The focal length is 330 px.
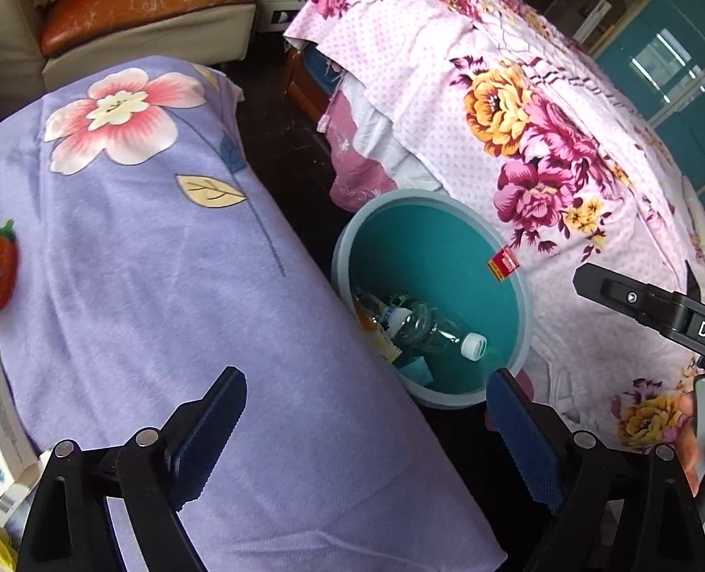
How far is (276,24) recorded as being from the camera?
942 millimetres

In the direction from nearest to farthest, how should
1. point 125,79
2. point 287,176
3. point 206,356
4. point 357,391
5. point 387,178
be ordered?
point 206,356 → point 357,391 → point 125,79 → point 387,178 → point 287,176

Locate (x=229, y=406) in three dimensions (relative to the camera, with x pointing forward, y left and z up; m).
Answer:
(0.097, 0.041, -0.039)

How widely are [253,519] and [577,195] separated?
44.1cm

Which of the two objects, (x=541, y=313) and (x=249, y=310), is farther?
(x=541, y=313)

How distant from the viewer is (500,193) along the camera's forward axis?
38.6cm

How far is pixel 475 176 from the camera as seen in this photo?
1.357ft

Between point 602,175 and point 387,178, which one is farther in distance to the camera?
point 387,178

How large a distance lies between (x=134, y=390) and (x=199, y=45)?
0.97 m

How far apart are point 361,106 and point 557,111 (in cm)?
31.6

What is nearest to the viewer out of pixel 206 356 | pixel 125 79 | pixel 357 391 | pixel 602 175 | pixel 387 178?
pixel 206 356

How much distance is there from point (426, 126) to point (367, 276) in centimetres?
23.6

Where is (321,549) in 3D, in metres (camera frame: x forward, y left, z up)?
(0.141, 0.019, -0.151)

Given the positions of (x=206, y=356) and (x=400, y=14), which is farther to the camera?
(x=400, y=14)

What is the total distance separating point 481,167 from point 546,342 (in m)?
0.27

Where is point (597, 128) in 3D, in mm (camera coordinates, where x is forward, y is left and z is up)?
(341, -363, 238)

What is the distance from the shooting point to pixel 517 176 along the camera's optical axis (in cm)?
36.0

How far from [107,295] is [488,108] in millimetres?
443

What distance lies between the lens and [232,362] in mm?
172

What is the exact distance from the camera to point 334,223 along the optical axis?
0.83 metres

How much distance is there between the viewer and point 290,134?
91.6 cm

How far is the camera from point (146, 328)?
0.16 m

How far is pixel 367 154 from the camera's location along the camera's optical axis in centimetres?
52.0
